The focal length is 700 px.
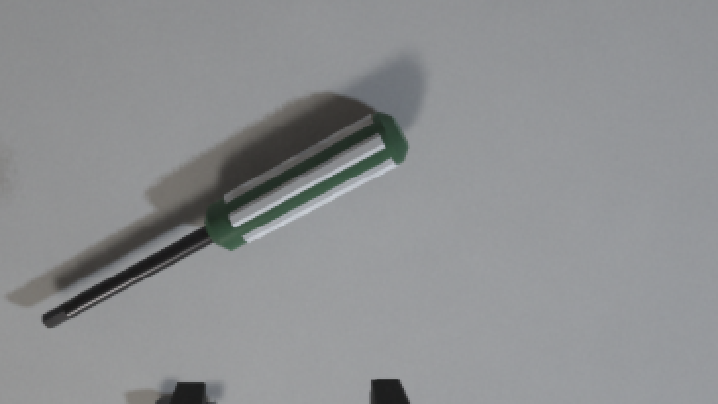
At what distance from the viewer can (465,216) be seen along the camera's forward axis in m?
0.23

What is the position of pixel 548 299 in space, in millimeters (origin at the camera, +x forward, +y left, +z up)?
(240, -62, -33)

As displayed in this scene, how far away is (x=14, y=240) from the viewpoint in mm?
226

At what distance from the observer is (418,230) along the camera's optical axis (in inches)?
8.98

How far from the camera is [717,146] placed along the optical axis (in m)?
0.22

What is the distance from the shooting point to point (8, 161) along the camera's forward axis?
21.4 centimetres

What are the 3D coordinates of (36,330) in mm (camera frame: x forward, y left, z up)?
(242, 117, -47)

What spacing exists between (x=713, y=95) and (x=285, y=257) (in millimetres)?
132

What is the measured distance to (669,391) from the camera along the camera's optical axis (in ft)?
0.85

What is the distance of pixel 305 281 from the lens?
0.23 metres

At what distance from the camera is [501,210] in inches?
8.89

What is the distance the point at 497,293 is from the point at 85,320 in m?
0.14
